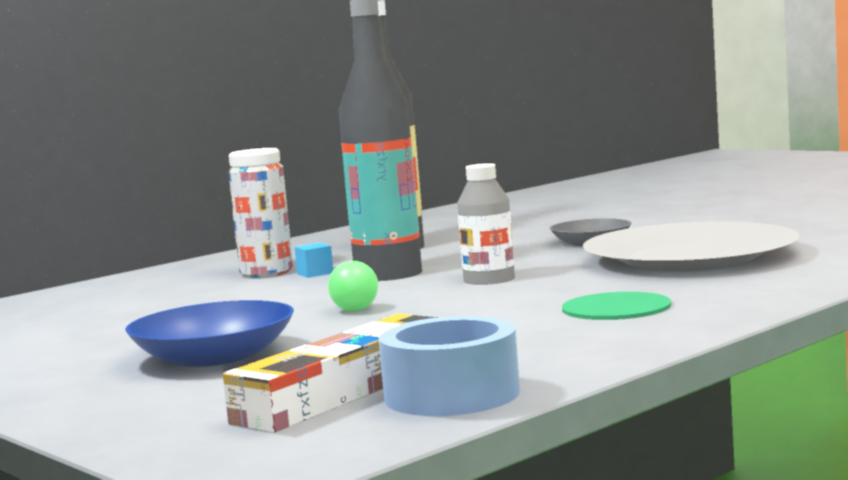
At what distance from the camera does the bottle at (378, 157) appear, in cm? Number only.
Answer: 141
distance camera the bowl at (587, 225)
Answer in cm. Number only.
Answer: 160
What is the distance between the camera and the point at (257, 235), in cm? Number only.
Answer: 150
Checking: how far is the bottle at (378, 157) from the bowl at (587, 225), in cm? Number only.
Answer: 31
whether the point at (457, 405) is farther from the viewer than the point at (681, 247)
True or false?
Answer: False.
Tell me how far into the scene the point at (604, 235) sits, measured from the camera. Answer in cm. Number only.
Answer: 149
